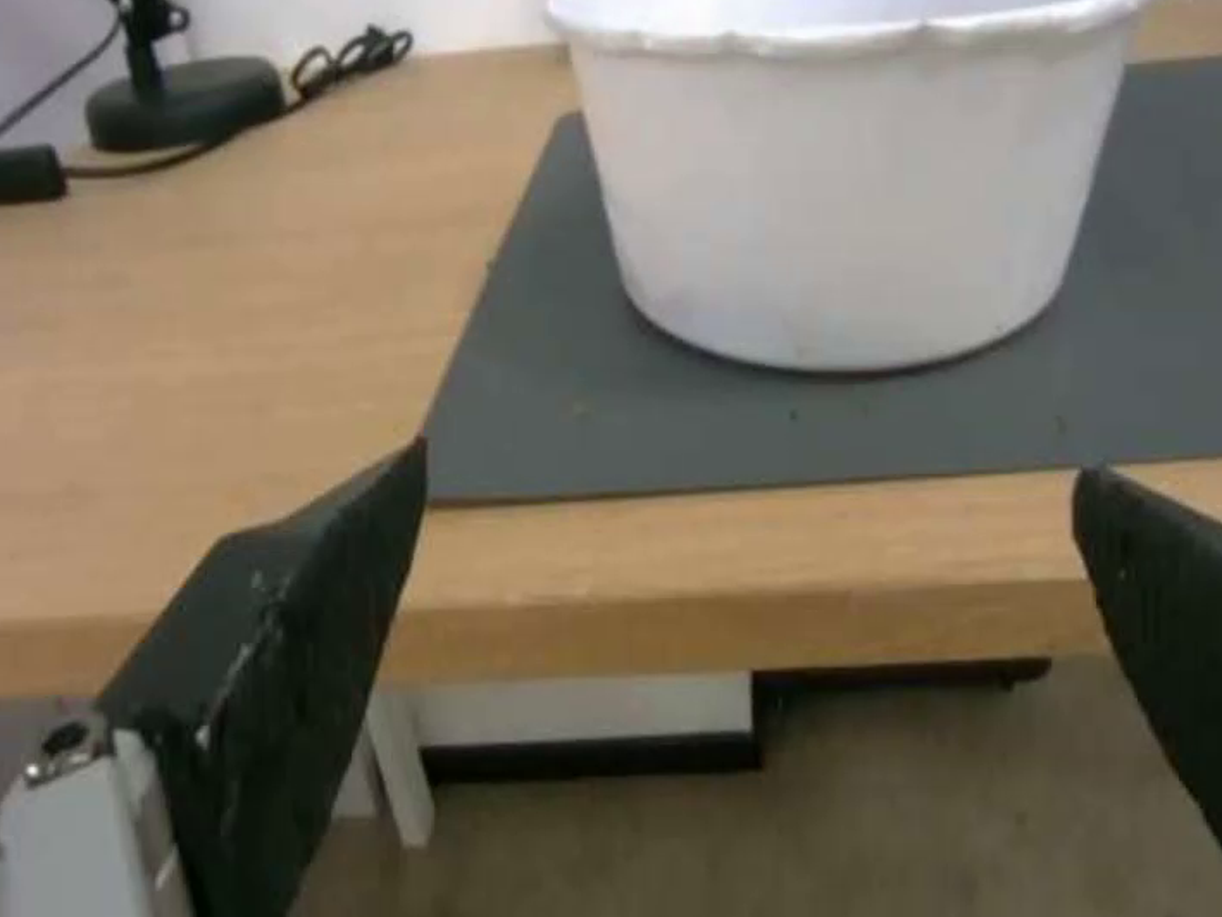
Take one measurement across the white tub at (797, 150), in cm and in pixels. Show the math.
Real span ≈ 18.0 cm
Opposite edges: (597, 165), (1104, 129)
Apparent span = √((1104 - 597)² + (165 - 129)²) = 508 px
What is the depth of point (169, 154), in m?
0.627
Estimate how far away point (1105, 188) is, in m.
0.416
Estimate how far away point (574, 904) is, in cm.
107.5
